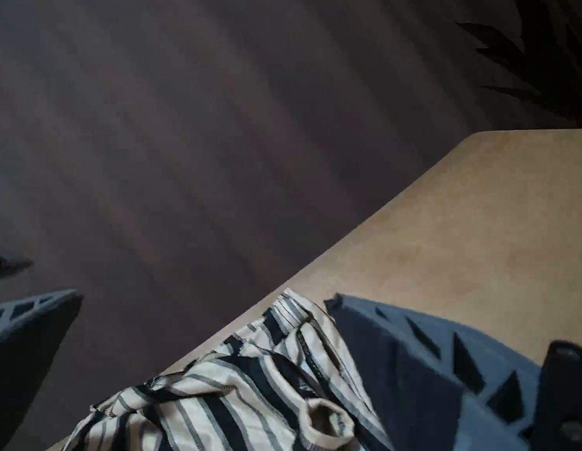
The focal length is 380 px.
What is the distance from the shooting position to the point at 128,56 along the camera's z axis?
0.84 meters

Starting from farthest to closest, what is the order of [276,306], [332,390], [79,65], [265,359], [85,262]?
[85,262], [79,65], [276,306], [265,359], [332,390]

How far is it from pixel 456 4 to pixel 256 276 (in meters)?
0.89

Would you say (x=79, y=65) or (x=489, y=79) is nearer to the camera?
(x=79, y=65)

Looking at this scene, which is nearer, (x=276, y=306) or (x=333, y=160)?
(x=276, y=306)

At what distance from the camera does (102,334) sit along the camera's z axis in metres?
0.98

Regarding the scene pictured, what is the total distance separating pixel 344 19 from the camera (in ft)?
3.02

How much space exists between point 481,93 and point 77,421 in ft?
4.81

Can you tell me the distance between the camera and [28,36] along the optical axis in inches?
30.66

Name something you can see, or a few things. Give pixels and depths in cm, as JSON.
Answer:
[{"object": "sleeve cuff", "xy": [326, 416], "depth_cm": 26.0}]

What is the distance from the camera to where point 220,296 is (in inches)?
39.81

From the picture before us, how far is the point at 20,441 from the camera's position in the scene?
995mm

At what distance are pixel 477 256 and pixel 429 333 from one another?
0.25m

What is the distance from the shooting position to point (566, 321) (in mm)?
219

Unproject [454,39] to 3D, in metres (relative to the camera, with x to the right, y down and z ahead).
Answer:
(0.439, -0.475, 0.983)

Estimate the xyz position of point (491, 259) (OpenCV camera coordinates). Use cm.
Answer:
(15.1, 2.6, 30.1)

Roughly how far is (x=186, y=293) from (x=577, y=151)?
879 millimetres

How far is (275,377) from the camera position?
12.35 inches
